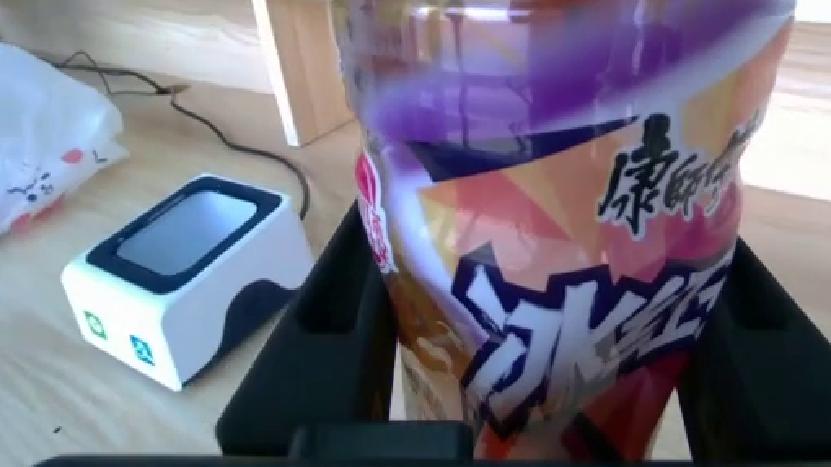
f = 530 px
The camera's distance to the bottle comes out to 64 mm.
In reality, the scanner is 142 mm wide.
The range from the camera to the scanner is 287 mm.
The scanner and the bottle sit about 286 mm from each other.
